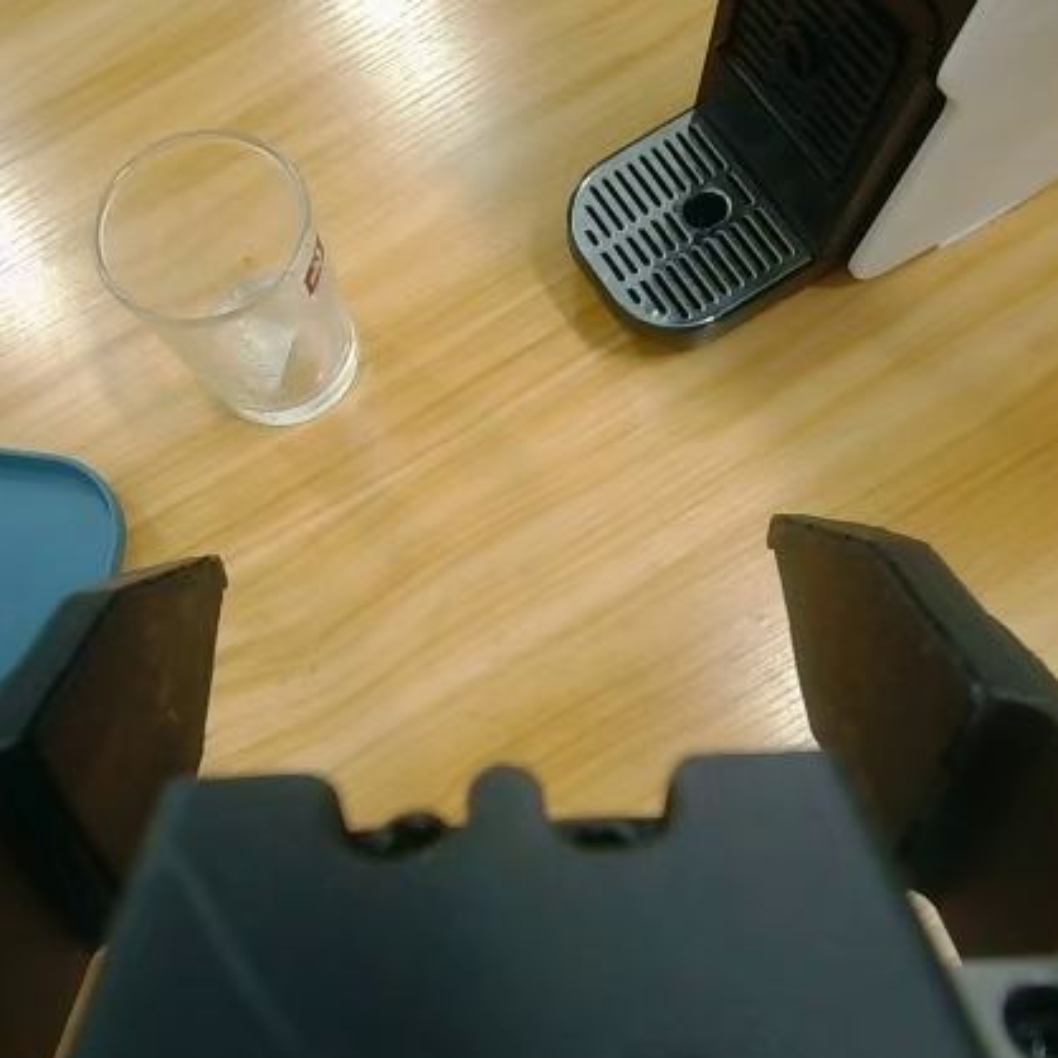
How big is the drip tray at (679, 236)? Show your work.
True size ≈ 8.5 cm
Edge pixels: (615, 155), (741, 313)
Apparent size = √((741 − 615)² + (313 − 155)²) = 202 px
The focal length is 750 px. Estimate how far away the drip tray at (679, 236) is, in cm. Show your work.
Distance from the camera = focal length × true size / apparent size = 750 × 8.5 / 202 = 31.6 cm
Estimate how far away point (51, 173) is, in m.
0.345
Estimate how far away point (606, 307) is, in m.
0.321
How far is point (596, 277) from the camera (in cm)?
29.7
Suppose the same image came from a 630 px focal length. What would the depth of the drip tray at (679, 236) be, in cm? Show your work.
Distance from the camera = focal length × true size / apparent size = 630 × 8.5 / 202 = 26.5 cm
